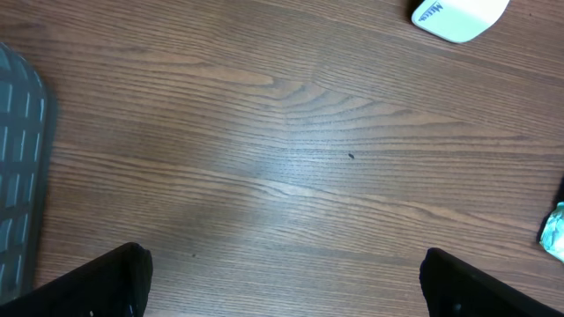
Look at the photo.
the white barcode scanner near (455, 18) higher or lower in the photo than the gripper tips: higher
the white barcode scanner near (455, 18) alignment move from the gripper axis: right by 8.2 inches / up by 2.9 inches
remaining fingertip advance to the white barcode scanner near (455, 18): 12.3 inches
